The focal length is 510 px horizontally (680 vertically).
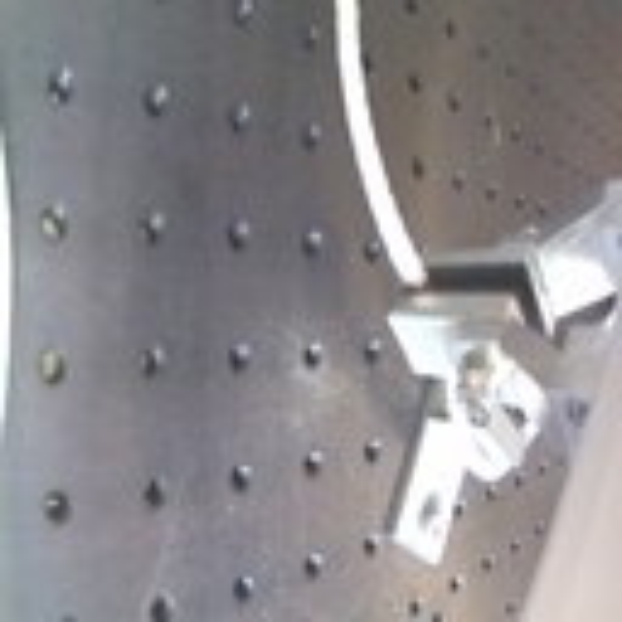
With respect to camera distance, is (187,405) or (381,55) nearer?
(187,405)

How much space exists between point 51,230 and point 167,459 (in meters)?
0.049

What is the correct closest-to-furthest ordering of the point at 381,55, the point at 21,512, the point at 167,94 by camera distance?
the point at 21,512, the point at 167,94, the point at 381,55

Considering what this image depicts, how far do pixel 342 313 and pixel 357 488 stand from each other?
42 mm

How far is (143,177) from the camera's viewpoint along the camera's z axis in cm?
11.7

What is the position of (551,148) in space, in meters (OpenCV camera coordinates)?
(0.131, -0.065, 0.248)

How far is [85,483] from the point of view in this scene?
0.107m

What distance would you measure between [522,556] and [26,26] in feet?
0.825

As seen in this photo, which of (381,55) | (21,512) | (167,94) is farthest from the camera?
(381,55)

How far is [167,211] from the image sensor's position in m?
0.121

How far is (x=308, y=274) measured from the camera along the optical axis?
0.482 feet

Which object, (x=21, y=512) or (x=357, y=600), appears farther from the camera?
(x=357, y=600)

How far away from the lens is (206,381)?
127 mm

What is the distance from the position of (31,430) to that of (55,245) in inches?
1.23

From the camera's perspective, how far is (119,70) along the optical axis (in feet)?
0.371

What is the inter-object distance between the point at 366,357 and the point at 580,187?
0.192 metres

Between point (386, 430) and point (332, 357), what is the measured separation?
3.0cm

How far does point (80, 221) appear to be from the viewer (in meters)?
0.108

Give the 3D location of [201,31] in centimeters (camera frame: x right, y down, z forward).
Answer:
(-2.8, -5.6, 12.7)

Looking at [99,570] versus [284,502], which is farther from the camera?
[284,502]

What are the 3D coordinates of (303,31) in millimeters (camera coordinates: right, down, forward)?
(-1, -65, 149)

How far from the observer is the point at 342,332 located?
154 millimetres

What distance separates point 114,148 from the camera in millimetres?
113
